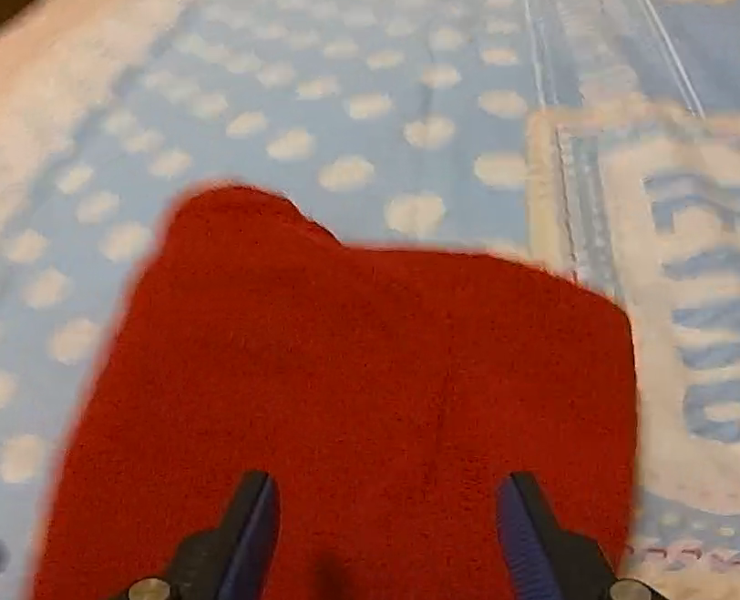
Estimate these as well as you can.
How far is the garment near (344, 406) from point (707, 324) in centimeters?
17.1

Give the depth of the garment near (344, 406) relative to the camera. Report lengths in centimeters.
17.9

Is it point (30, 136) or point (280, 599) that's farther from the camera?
point (30, 136)

